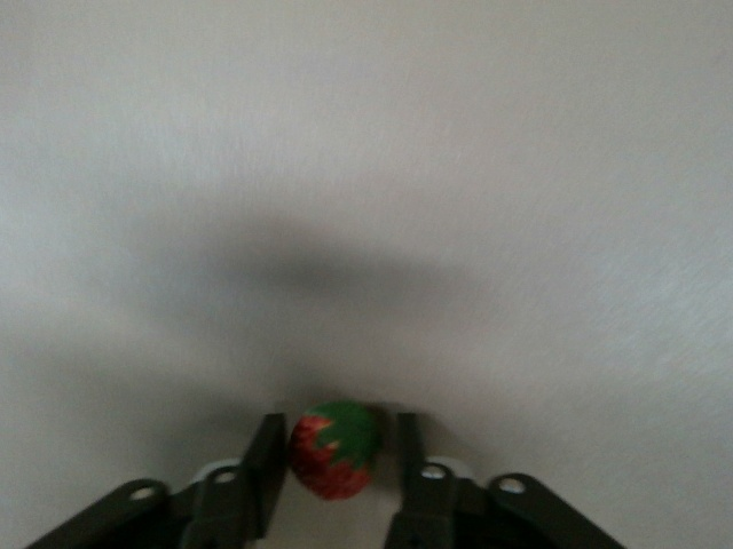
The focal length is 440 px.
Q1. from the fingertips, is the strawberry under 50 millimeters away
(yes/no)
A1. yes

